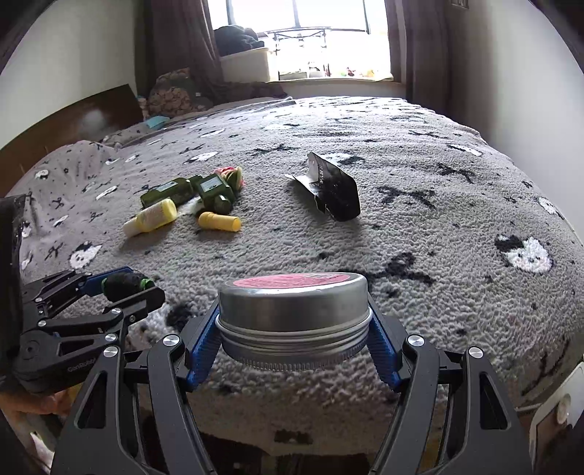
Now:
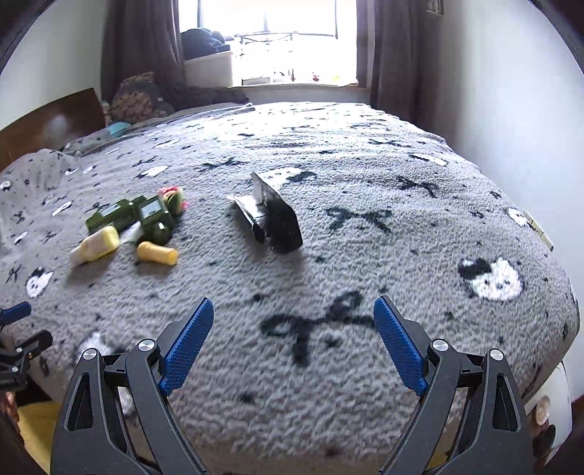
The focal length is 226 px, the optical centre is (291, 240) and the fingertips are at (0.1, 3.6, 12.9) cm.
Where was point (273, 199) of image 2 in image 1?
[332, 176]
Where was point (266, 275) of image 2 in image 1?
[329, 237]
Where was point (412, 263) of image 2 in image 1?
[455, 234]
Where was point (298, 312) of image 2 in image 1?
[360, 267]
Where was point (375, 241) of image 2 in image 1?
[422, 215]
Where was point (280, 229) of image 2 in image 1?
[336, 203]
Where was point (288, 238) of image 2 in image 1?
[345, 209]
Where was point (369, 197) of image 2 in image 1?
[414, 179]
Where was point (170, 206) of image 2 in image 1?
[230, 182]
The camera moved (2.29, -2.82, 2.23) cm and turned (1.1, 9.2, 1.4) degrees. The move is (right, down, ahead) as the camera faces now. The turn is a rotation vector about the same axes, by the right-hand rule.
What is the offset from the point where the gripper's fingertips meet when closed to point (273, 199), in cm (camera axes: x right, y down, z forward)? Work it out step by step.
In image 1: (332, 176)
Lens distortion: too large to triangulate
Depth by eye ≈ 21.4 cm
Right of the camera = (x - centre x) * depth / focal length = (273 - 291) * 21.4 / 226 = -1.7 cm
Down from the camera = (y - centre y) * depth / focal length = (199 - 240) * 21.4 / 226 = -3.9 cm
From the fingertips = (right, down, depth) - fingertips = (-1.7, -3.9, 21.4) - (0.1, 3.6, 12.9) = (-1.8, -7.5, 8.5) cm
Between the fingers? no
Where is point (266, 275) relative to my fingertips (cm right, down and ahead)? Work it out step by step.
In image 1: (329, 237)
Lens distortion: small
Without the rotation = (329, 237) rotated by (-1.1, -9.2, -1.4) degrees = (292, 241)
Shift in y = 241 - 275 = -34 px
Pixels from centre = 241 - 240 = 1 px
Depth = (focal length * move down - pixels from centre * move ahead) / shift = (226 * (-2.82) - 1 * 2.23) / (-34) = (-637.32 - 2.23) / (-34) = -639.55 / (-34) = 18.8 cm
Right of the camera = (x - centre x) * depth / focal length = (266 - 291) * 18.8 / 226 = -2.1 cm
Down from the camera = (y - centre y) * depth / focal length = (275 - 240) * 18.8 / 226 = 2.9 cm
From the fingertips = (right, down, depth) - fingertips = (-2.1, 2.9, 18.8) - (0.1, 3.6, 12.9) = (-2.2, -0.7, 5.9) cm
Between the fingers? no
